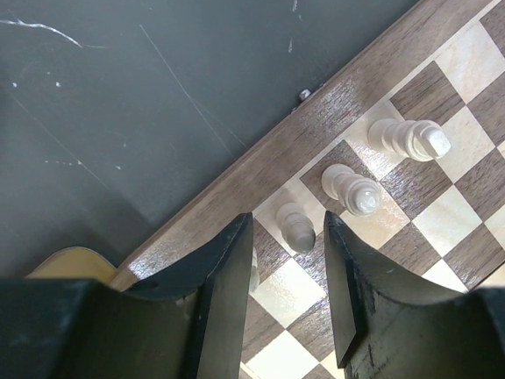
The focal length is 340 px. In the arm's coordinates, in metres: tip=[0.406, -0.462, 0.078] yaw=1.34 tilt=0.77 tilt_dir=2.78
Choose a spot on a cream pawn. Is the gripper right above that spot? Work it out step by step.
Cream pawn: pixel (296, 227)
Spot straight below the gripper: (283, 213)
Gap right in the image ≈ 0.005 m
Gap up in the image ≈ -0.004 m
Image right, in the arm's axes = (cos(yaw), sin(yaw)) = (cos(1.34), sin(1.34)) = (0.229, 0.973)
Image up, in the arm's axes = (-sin(yaw), cos(yaw)) = (-0.973, 0.229)
Move = gap right · image right + gap up · image up = 0.005 · (0.229, 0.973) + (-0.004) · (-0.973, 0.229) = (0.005, 0.004) m
New position = tip + move = (0.406, -0.462) + (0.005, 0.004) = (0.411, -0.458) m
Length of the move = √(0.005² + 0.004²) = 0.006 m
Lined up (within 0.02 m)? 0.006 < 0.02, so yes
